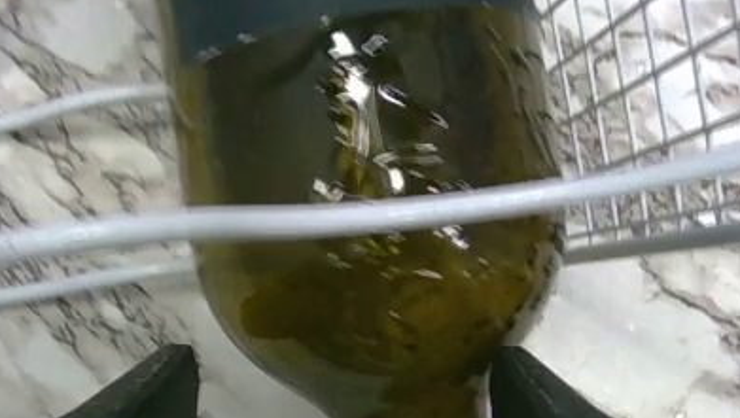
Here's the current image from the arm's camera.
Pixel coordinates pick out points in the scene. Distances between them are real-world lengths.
Query: How long would a straight line from the point at (402, 146) to the point at (120, 17) be? Roughly is fine.
Result: 106 millimetres
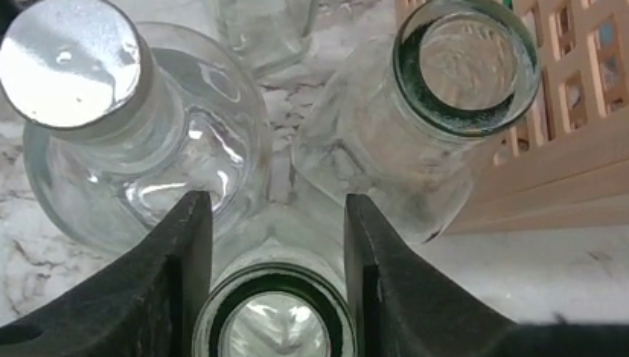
Query: How long would a straight line from the point at (603, 159) to the point at (323, 353) be? Roughly is fine.
Result: 89 millimetres
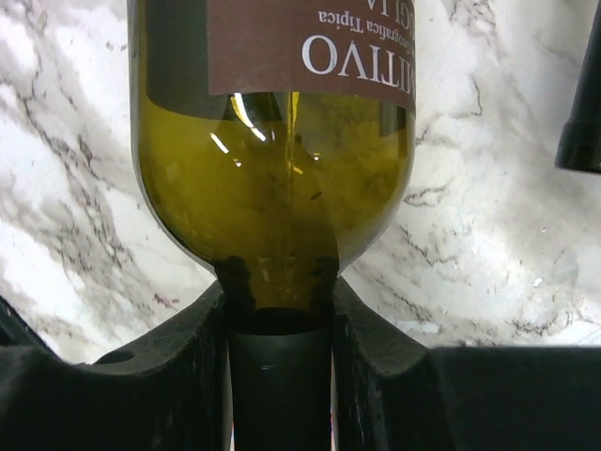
Query: How long would a straight line from the point at (87, 59) to the point at (227, 38) be? Roughly is fine.
Result: 164 millimetres
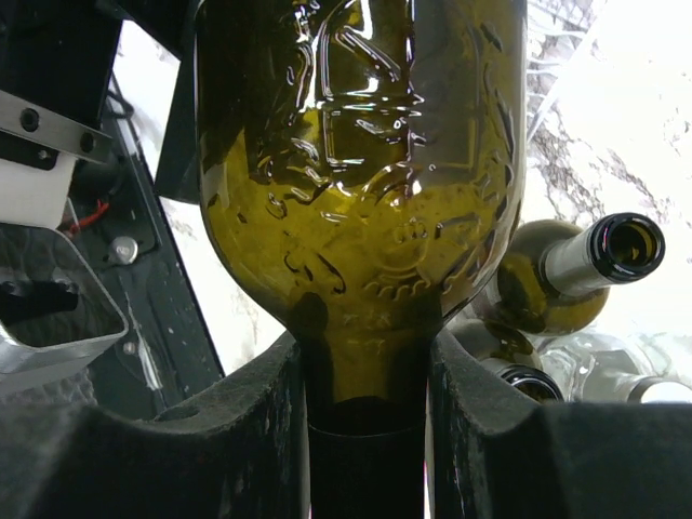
Query: How long would a straight line from the point at (12, 387) to the point at (280, 156) be? Roughly is fine.
Result: 91 millimetres
